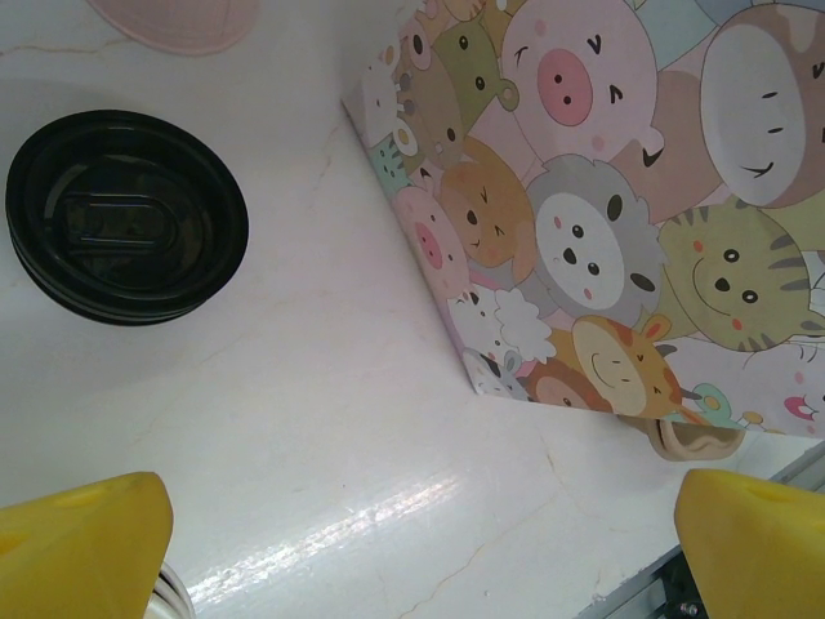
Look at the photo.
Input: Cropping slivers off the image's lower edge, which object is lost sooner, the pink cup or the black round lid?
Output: The black round lid.
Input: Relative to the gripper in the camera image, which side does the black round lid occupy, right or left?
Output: Left.
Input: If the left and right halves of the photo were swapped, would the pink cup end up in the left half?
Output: No.
